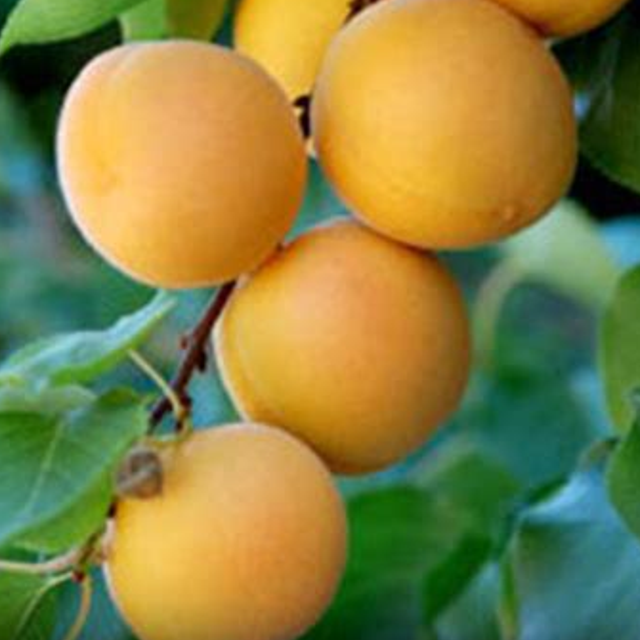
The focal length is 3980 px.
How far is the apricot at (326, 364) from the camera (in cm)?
69.0
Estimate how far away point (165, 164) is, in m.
0.672
